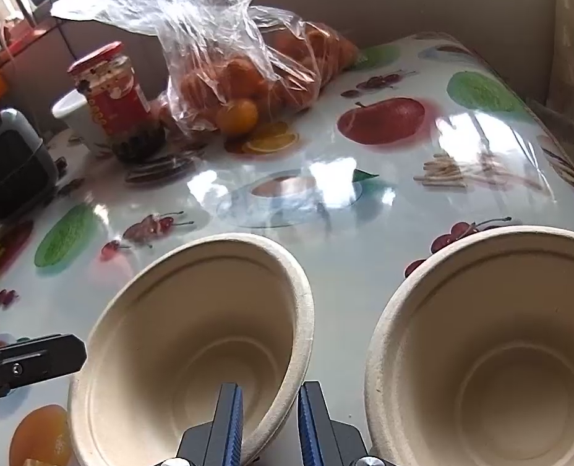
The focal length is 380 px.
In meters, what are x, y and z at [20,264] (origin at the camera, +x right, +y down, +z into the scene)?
(-0.285, 0.022, 0.337)

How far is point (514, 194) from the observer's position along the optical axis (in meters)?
0.22

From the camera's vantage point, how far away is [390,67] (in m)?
0.41

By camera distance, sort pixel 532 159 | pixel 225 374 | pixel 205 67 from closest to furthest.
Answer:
pixel 225 374
pixel 532 159
pixel 205 67

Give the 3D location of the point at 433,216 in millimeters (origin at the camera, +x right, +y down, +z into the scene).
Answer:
(94, -13, 234)

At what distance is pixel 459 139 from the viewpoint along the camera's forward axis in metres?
0.28

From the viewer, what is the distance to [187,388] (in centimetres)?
18.3

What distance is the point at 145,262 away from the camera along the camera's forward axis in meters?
0.28

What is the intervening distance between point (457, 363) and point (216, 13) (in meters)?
0.40

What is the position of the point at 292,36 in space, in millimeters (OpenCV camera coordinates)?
(9, -213, 371)

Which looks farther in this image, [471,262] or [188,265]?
[188,265]

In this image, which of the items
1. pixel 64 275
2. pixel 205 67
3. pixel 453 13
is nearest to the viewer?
pixel 64 275

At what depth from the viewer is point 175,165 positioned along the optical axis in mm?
373

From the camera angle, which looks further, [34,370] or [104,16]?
[104,16]

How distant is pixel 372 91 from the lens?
1.259 feet

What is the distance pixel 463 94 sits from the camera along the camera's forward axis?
12.68 inches

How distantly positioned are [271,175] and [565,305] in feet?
0.77

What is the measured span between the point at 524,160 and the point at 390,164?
105 mm

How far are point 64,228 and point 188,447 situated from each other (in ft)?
1.14

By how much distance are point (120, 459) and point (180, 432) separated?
4.0cm

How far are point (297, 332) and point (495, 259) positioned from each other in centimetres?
9.3

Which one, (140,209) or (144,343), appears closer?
(144,343)

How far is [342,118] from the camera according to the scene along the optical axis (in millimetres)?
356
